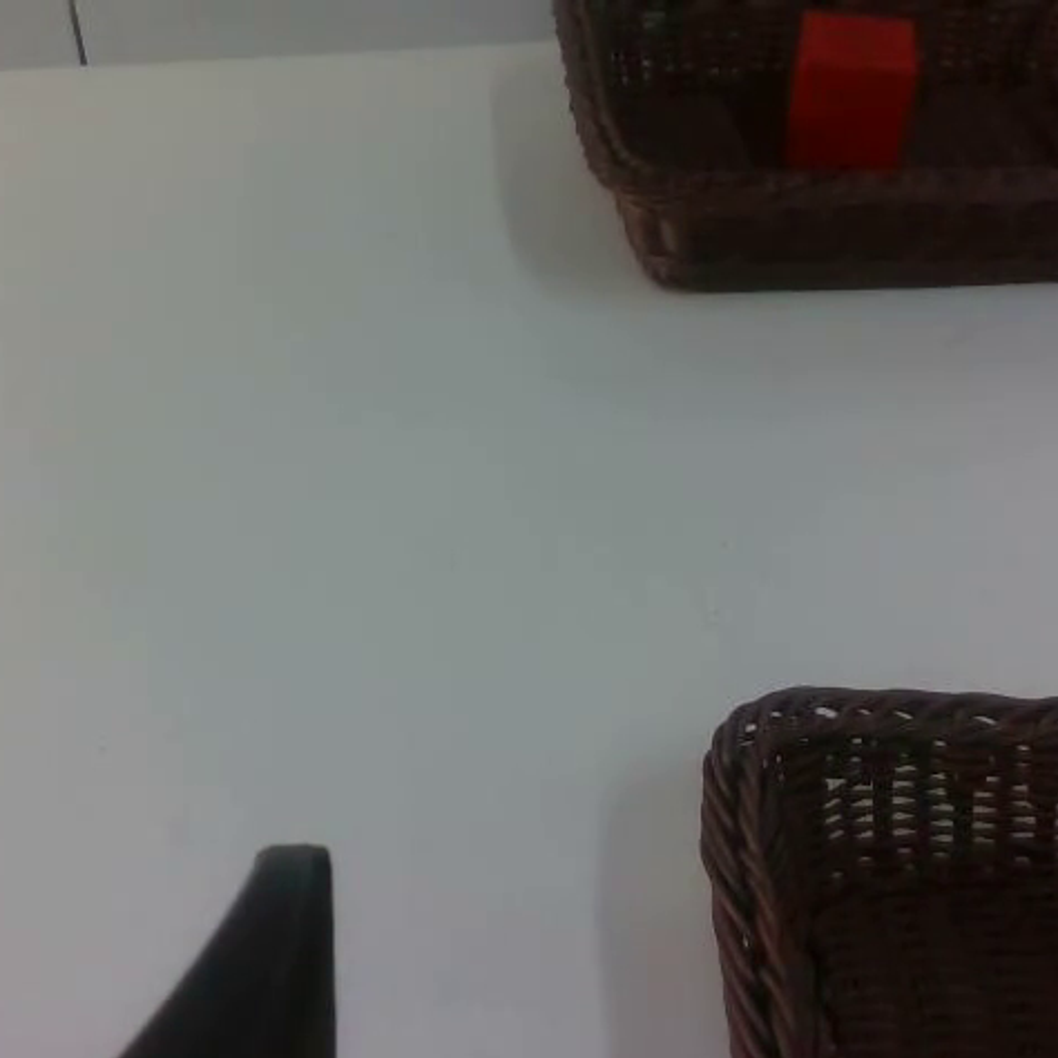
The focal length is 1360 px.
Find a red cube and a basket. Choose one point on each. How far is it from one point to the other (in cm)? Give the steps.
Red cube: pixel (855, 72), depth: about 59.7 cm
Basket: pixel (889, 831), depth: about 41.4 cm
Offset across the image: about 29.7 cm
Depth offset = 59.7 - 41.4 = 18.3 cm
Straight-line distance = sqrt(offset across the image^2 + depth offset^2) = sqrt(29.7^2 + 18.3^2) = 34.9 cm
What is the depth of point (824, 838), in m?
0.41
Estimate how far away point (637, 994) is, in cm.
40.6
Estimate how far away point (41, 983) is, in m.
0.41
